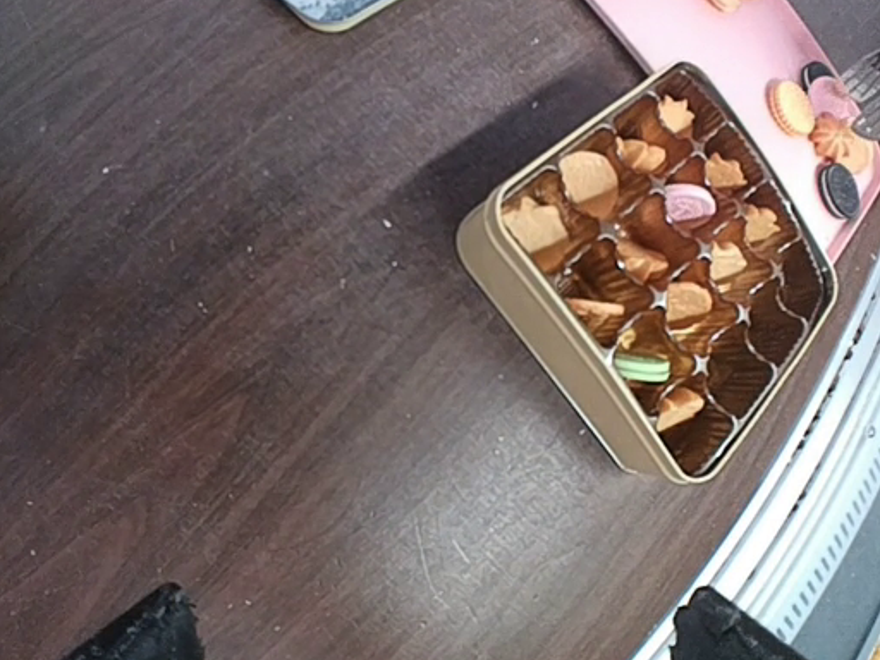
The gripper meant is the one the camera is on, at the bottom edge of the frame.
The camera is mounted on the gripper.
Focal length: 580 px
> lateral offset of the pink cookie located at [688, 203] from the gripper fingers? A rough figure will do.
Just about 14 cm right.
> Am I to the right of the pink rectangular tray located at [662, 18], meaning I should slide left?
Nope.
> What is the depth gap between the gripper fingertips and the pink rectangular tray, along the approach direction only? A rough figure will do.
It's 36 cm.
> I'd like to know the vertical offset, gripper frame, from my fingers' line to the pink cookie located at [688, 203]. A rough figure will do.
Offset is 3 cm up.
